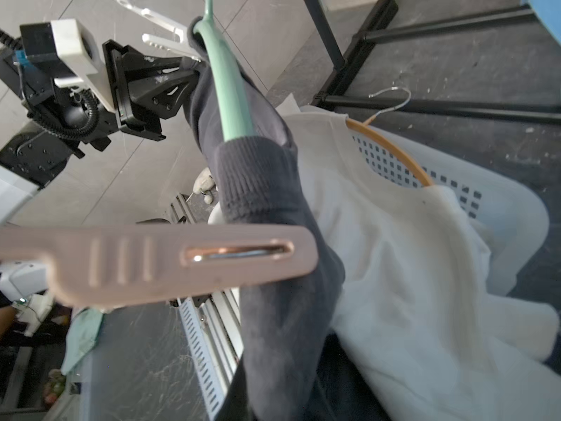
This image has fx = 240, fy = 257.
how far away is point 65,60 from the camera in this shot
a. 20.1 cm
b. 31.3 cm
a
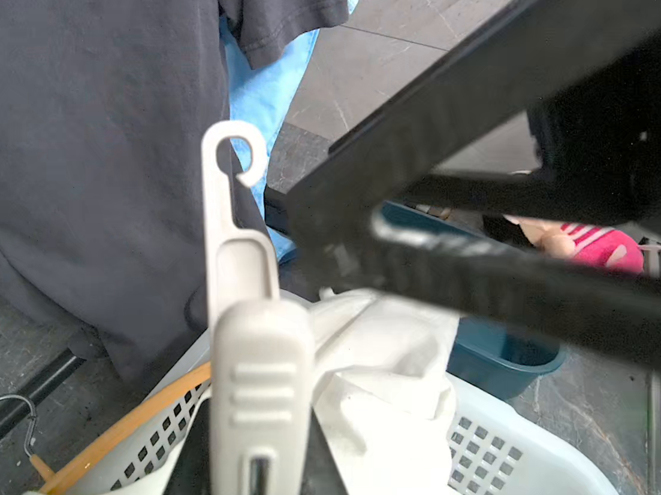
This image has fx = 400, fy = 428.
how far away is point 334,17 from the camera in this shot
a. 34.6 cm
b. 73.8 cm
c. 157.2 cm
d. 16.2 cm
a
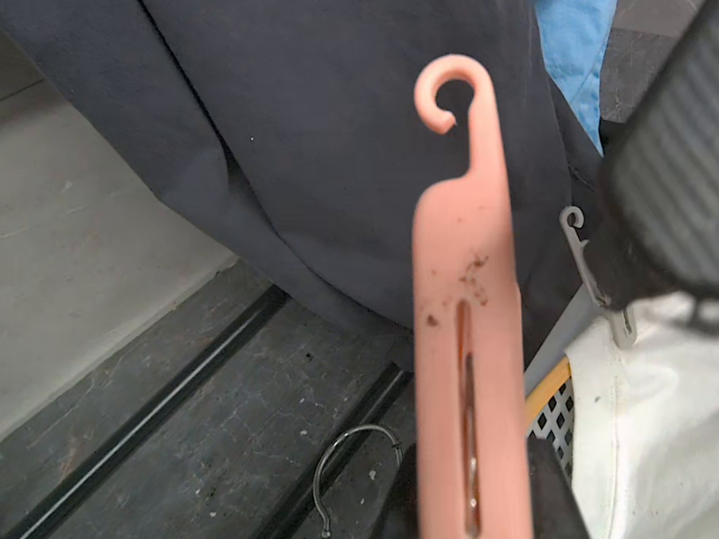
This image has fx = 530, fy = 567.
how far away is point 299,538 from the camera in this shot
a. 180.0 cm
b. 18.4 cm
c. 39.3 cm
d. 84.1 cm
c
